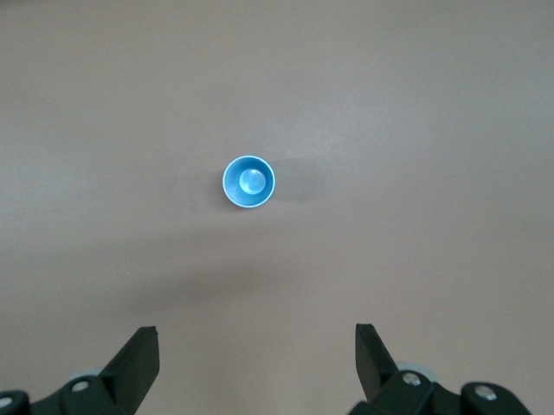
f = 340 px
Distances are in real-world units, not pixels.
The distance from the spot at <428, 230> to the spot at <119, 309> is 59.2 cm.
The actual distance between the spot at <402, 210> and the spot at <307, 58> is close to 32.0 cm.
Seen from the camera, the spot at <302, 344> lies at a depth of 62.9 cm.
